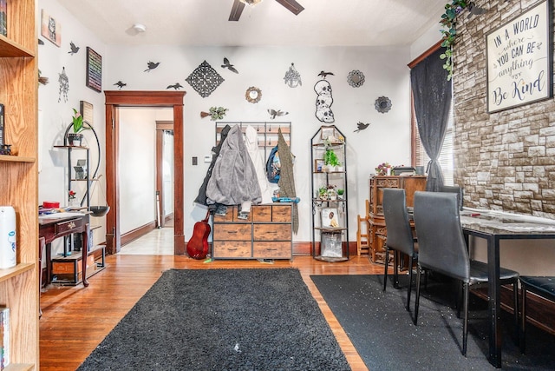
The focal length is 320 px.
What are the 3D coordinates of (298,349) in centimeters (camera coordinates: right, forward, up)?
(12, 183, -94)

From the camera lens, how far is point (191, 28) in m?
3.68

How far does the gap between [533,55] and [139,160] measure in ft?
17.4

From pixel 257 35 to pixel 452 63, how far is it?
219 cm

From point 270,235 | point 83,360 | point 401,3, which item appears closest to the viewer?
point 83,360

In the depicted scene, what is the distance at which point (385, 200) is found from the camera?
9.12 feet

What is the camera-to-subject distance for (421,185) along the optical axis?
3.62m

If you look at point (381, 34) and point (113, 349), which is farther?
point (381, 34)

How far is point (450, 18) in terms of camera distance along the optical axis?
3174mm

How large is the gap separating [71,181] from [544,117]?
4.19m

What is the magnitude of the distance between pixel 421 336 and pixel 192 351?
1.41 metres

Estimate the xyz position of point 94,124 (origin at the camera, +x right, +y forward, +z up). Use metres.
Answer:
(-2.26, 3.94, 0.75)

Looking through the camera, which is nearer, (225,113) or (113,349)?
(113,349)

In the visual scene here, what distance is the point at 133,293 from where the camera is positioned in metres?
2.79

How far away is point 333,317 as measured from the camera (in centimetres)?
230

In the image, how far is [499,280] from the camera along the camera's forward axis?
5.53 feet

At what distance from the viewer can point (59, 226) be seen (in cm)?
256

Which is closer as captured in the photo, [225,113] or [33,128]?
[33,128]

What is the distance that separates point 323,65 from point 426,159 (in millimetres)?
1790

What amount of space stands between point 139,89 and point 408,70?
3562 millimetres

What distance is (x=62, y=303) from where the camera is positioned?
2.54 metres

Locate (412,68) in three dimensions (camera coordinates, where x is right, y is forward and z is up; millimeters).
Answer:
(1751, 4129, 1520)

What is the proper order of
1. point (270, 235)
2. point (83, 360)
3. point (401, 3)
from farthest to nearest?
point (270, 235)
point (401, 3)
point (83, 360)
